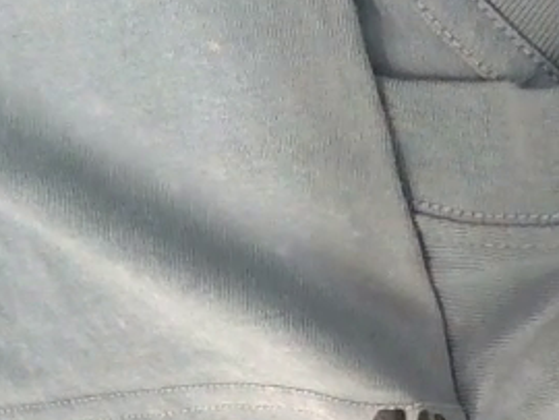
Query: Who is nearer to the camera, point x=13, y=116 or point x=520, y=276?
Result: point x=520, y=276
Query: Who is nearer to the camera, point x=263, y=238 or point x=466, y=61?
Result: point x=466, y=61
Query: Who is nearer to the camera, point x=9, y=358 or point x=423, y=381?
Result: point x=423, y=381
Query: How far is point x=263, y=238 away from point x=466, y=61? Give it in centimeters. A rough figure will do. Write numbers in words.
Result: six centimetres
